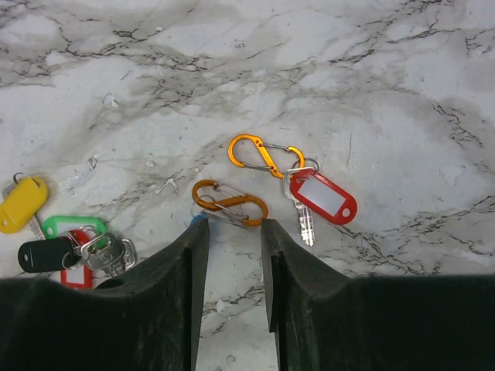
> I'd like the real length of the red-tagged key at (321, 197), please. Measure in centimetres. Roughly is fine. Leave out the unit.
5
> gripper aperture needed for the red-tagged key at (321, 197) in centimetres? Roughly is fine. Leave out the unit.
2
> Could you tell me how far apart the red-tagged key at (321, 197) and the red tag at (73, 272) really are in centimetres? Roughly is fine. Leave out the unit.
18
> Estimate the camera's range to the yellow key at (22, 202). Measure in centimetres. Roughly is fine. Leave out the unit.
21
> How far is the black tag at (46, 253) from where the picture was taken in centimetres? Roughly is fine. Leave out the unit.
20
